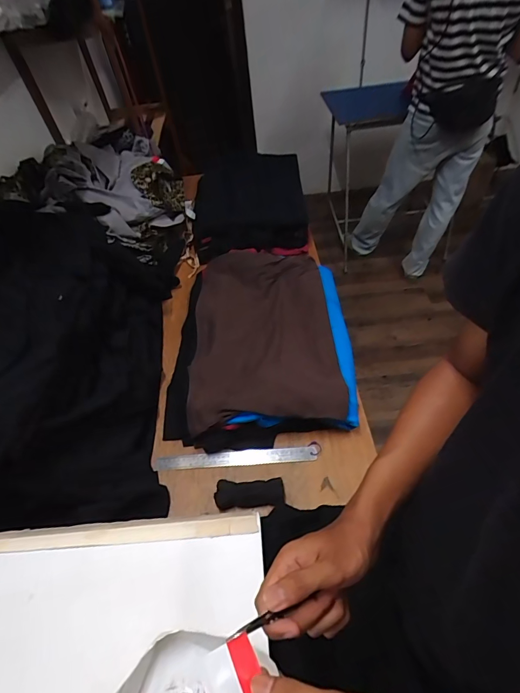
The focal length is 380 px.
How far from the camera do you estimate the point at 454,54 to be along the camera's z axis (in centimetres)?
139.2

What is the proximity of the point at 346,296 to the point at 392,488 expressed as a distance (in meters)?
1.813

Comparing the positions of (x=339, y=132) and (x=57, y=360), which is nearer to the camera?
(x=57, y=360)

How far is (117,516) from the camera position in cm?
66.0

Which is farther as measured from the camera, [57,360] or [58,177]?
[58,177]

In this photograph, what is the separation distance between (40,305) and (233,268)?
1.654 ft

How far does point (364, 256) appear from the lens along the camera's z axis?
91.66 inches

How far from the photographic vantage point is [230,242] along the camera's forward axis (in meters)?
1.144

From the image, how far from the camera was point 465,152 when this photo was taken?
170.7 cm

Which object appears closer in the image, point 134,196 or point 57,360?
point 57,360

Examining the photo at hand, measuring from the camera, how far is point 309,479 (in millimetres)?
722

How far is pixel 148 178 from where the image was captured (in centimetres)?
115.6

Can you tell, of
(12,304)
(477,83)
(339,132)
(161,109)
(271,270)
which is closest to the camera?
(12,304)

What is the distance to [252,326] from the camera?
919mm

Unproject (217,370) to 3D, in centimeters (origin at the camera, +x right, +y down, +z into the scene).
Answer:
(-9.3, 5.2, 81.9)

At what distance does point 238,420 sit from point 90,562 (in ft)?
1.089

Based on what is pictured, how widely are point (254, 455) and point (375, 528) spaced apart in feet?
1.356

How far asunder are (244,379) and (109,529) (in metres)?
0.376

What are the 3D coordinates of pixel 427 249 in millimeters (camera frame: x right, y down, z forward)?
(910, -529, 2042)

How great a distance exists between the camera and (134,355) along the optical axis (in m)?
0.821

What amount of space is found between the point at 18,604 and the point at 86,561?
9.0cm

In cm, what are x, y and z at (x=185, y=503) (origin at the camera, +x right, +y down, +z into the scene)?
(-14.3, 30.1, 72.1)

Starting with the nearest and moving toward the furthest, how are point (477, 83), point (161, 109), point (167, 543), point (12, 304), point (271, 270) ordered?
point (167, 543), point (12, 304), point (271, 270), point (477, 83), point (161, 109)
